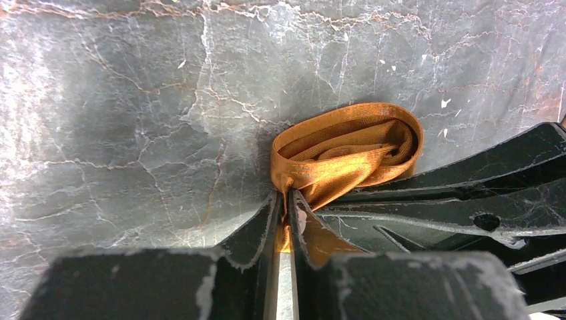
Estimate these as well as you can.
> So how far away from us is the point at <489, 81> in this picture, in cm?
22.3 centimeters
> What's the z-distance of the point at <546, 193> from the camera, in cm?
11.4 centimeters
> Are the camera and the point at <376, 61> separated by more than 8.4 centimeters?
yep
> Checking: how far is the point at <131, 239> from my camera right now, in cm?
11.9 centimeters
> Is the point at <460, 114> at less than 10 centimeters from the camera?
nope
